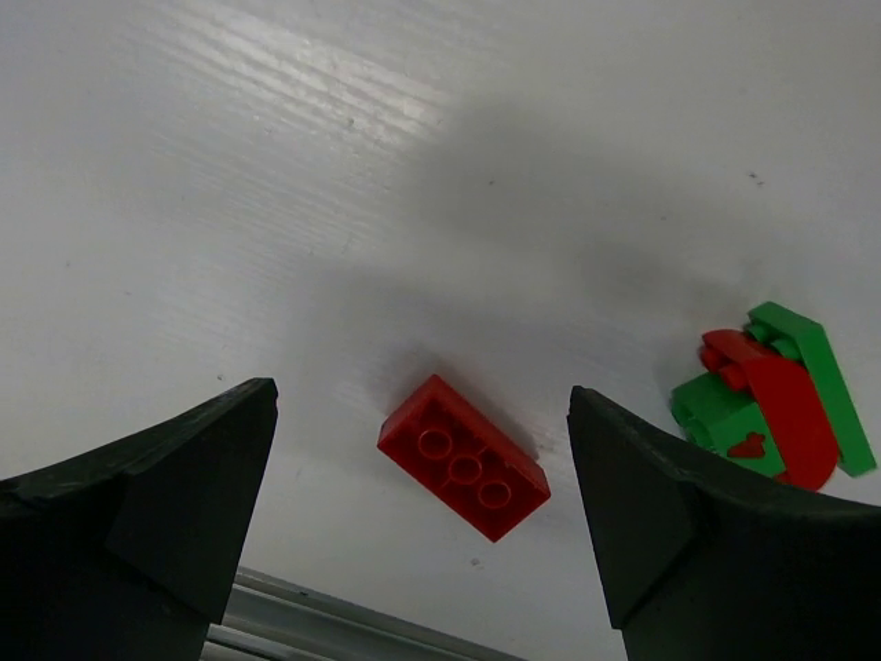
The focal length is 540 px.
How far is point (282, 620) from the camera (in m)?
0.260
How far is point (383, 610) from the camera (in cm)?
25.6
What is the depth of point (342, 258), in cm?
20.3
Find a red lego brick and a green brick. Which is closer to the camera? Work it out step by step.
Red lego brick: at (435, 437), depth ≈ 20.7 cm
Green brick: at (800, 338), depth ≈ 17.9 cm
Compare the depths: 17.9 < 20.7
Answer: green brick
